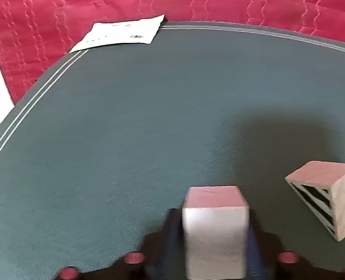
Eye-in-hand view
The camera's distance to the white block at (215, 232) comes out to 100 mm.
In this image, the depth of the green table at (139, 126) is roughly 190 mm.
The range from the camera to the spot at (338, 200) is 97 mm.
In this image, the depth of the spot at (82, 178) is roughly 159 mm.
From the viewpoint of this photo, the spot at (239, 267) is 99 mm away.
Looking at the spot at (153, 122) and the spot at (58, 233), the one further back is the spot at (153, 122).
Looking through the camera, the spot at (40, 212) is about 143 mm away.
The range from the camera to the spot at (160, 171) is 155 mm.
